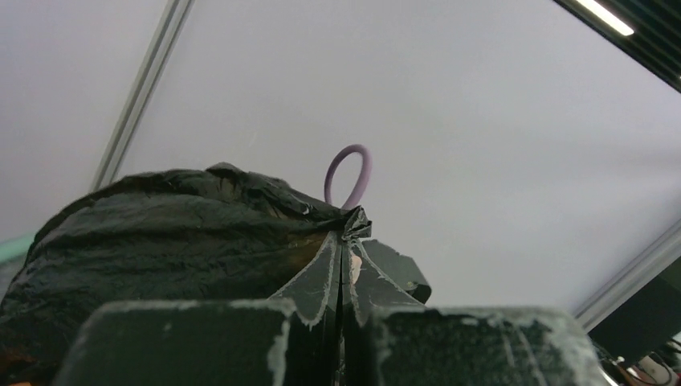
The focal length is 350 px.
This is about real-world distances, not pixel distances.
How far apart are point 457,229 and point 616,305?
0.35 m

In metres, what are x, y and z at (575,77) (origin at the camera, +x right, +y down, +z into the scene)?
(0.402, -0.204, 0.602)

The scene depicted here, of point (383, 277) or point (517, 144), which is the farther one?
point (517, 144)

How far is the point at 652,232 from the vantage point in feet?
2.16

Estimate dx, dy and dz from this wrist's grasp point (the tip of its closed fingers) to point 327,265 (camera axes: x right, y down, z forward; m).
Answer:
(-0.004, 0.002, -0.048)

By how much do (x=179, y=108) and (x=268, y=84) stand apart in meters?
0.20

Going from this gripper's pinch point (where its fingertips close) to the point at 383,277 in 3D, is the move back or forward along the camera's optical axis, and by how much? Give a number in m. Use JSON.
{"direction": "back", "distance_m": 0.057}

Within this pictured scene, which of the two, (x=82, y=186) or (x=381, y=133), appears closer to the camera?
(x=381, y=133)

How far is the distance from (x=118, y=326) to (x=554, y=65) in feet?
2.38

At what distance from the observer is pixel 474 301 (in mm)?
749

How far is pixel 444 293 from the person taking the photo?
75.4cm

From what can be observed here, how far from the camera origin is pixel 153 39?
0.67m

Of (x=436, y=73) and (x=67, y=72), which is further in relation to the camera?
(x=67, y=72)

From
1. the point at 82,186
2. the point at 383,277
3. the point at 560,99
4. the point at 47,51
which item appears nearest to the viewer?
the point at 383,277

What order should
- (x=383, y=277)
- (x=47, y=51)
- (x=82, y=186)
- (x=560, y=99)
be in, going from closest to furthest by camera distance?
(x=383, y=277)
(x=560, y=99)
(x=47, y=51)
(x=82, y=186)

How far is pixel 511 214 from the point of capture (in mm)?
686

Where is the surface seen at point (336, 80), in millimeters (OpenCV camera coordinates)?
(-20, -219, 666)

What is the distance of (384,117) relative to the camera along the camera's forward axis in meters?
0.67

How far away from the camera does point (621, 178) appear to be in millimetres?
637

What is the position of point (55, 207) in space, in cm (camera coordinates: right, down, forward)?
(-63.1, 2.8, 74.3)

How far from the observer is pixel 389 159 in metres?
0.69

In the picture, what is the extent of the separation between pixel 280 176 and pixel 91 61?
439 mm

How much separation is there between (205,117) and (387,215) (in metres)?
0.43

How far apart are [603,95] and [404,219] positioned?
418 mm

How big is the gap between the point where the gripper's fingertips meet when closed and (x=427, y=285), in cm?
15.4

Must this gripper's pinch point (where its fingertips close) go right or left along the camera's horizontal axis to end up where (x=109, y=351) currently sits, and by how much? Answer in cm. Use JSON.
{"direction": "left", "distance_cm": 1.9}

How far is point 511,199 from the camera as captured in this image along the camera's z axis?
26.68 inches
